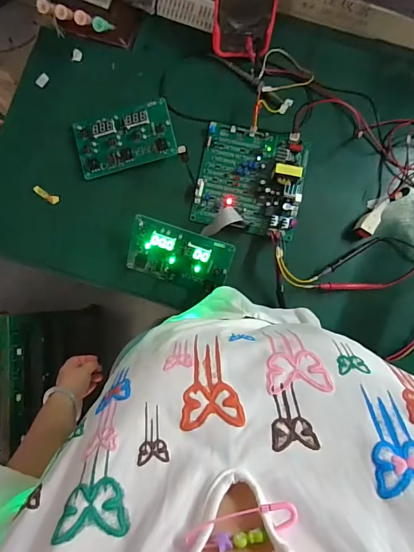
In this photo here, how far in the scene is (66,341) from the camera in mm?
1008

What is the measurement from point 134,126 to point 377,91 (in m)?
0.45

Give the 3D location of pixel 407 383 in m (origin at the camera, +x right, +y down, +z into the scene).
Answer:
(0.139, 0.074, 0.260)

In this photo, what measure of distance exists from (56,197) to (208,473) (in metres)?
0.56

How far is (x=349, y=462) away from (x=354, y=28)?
69.9cm

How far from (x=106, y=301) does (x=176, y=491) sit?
124.0 cm

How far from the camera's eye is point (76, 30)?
660mm

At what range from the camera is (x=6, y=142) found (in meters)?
0.64

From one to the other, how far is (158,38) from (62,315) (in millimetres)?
680

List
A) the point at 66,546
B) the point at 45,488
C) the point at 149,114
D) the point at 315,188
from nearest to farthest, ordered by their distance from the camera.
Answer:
1. the point at 66,546
2. the point at 45,488
3. the point at 149,114
4. the point at 315,188

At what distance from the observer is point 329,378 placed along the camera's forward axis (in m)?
0.26

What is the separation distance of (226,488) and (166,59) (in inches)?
27.06

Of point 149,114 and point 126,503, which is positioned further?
point 149,114

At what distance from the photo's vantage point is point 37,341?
0.89 meters

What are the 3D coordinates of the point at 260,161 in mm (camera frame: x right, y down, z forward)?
(92, -196, 648)

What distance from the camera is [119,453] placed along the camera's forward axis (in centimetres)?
22.8

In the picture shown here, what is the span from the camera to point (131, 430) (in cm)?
23.9

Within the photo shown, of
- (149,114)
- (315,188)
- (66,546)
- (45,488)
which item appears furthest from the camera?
(315,188)

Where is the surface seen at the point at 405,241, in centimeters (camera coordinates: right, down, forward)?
(33.9, -5.9, 64.6)

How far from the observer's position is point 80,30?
0.66 m

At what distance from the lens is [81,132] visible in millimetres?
641

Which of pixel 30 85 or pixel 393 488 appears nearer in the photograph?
pixel 393 488

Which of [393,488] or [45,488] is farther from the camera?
[45,488]
